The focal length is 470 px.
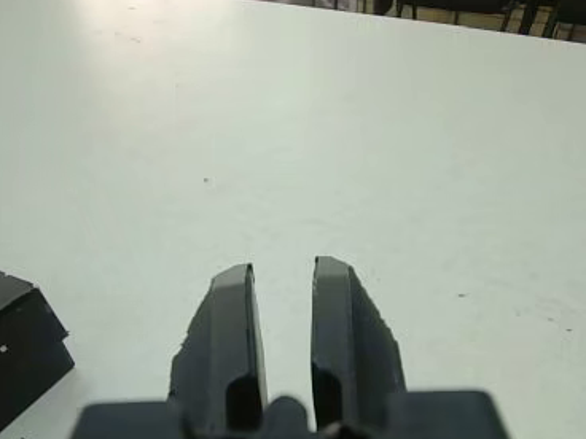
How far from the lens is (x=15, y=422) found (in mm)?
168

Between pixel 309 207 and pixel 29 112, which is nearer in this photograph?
pixel 309 207

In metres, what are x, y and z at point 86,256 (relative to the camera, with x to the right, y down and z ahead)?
(-0.108, 0.020, 0.249)

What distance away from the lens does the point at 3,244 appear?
260mm

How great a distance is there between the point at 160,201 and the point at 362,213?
0.397ft

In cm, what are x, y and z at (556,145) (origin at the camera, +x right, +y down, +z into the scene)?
(17.9, -4.9, 33.0)

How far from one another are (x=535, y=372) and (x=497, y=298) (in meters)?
0.042

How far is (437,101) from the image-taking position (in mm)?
397

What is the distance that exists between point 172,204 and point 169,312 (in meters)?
0.090

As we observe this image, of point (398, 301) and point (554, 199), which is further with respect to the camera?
point (554, 199)

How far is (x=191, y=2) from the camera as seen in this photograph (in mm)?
683

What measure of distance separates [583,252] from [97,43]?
0.522 m

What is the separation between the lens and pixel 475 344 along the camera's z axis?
19.2cm

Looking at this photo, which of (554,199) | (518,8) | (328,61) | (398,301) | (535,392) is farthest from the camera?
(518,8)

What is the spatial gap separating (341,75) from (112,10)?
0.389 metres

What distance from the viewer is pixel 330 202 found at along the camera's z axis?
28.2 cm

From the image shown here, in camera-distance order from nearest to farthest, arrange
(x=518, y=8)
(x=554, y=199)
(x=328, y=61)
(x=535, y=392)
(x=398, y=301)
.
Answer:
(x=535, y=392)
(x=398, y=301)
(x=554, y=199)
(x=328, y=61)
(x=518, y=8)

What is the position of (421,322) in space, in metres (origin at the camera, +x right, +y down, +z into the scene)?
(0.056, 0.045, 0.203)

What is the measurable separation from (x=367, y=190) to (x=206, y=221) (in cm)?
9.9

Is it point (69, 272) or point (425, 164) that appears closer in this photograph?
point (69, 272)

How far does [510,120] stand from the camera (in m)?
0.364

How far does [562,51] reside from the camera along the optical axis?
47.7cm

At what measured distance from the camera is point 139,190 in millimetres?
302
